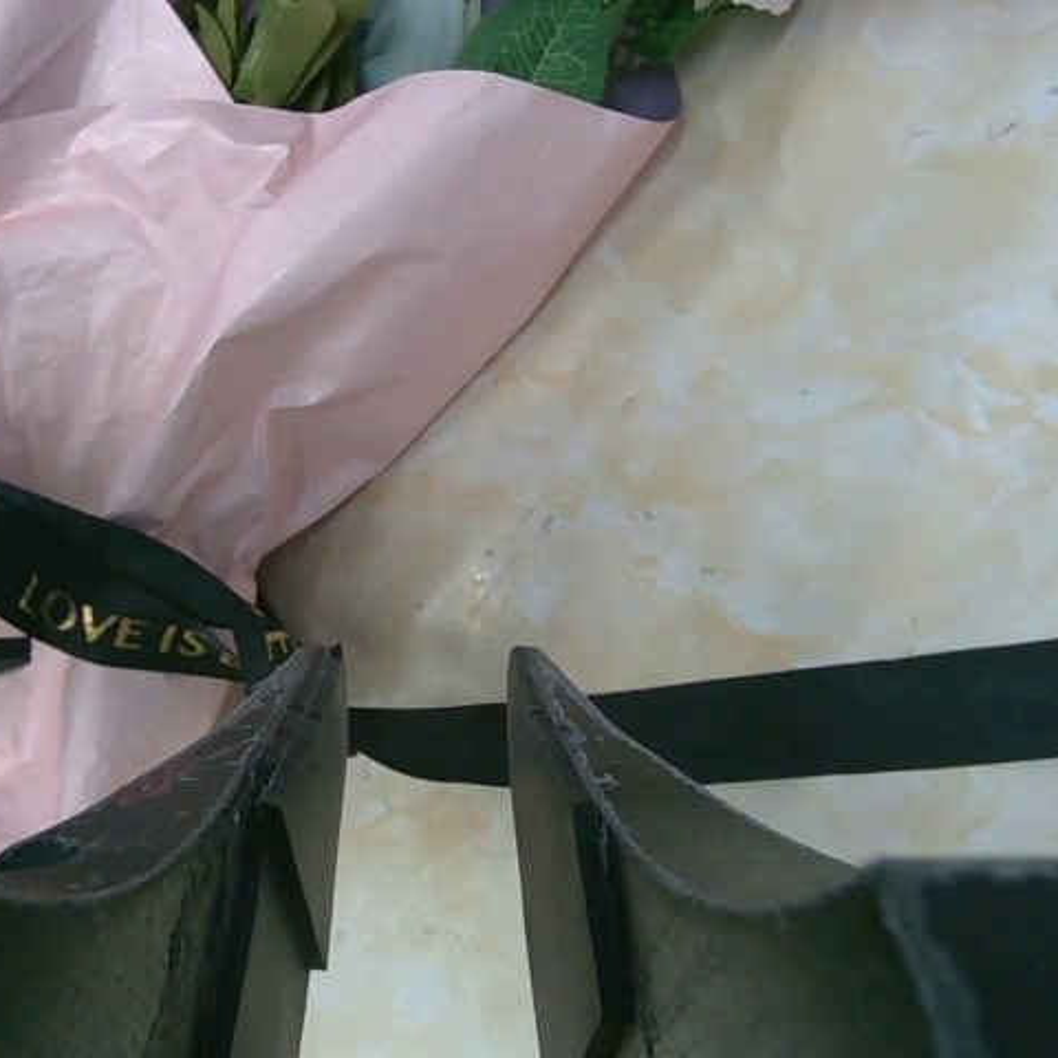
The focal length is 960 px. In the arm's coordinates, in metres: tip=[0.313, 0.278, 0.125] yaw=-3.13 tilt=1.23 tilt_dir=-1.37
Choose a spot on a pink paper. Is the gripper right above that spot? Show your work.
Pink paper: at (188, 287)
Going straight down, the gripper lands at: (630, 734)
Error right in the picture: about -0.088 m
Error up in the picture: about 0.112 m
Picture right, in the arm's axes = (cos(yaw), sin(yaw)) = (cos(-3.13), sin(-3.13)) = (-1.000, -0.012)
Picture up, in the arm's axes = (-sin(yaw), cos(yaw)) = (0.012, -1.000)
Move = error right * picture right + error up * picture up = -0.088 * (-1.000, -0.012) + 0.112 * (0.012, -1.000) = (0.089, -0.111) m
Goal = tip + move = (0.313, 0.278) + (0.089, -0.111) = (0.402, 0.167) m
Distance to move = sqrt(0.089^2 + (-0.111)^2) = 0.142 m
Lined up (within 0.02 m)? 0.142 >= 0.02, so no
